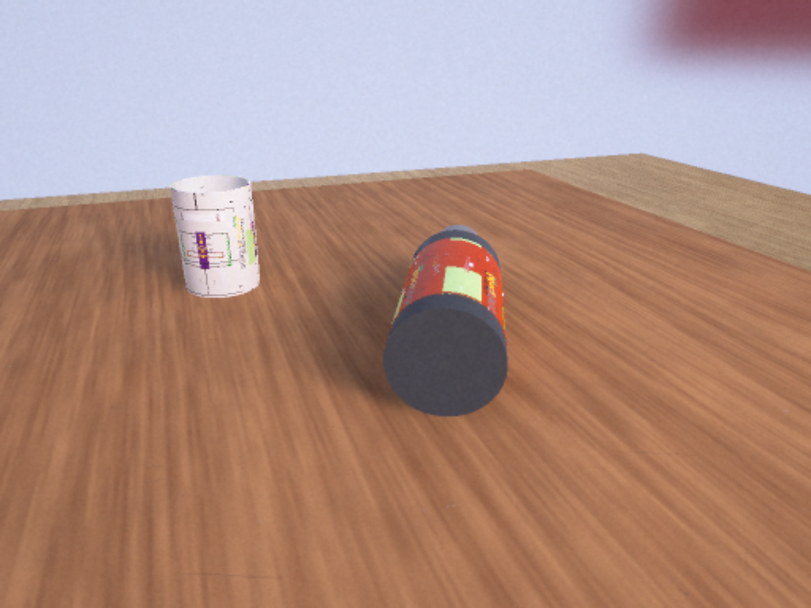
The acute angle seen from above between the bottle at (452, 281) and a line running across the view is 83°.
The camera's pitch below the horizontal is 25°.
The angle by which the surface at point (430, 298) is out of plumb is 72°.
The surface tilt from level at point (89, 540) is 0°.
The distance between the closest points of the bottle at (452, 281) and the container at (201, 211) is 10.5 cm.
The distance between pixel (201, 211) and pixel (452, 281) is 16.7 cm.
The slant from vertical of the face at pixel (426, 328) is 0°.
